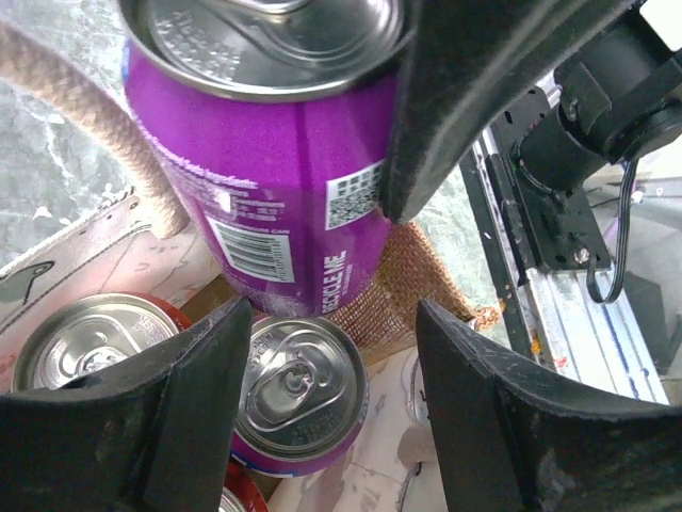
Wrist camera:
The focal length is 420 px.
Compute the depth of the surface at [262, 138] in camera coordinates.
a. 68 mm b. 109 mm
a

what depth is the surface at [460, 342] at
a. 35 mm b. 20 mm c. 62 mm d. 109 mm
d

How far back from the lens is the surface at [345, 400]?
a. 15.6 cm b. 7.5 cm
a

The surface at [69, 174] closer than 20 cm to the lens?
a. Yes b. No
b

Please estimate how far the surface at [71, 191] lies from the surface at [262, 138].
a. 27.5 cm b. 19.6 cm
a

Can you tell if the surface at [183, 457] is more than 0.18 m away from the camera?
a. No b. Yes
a

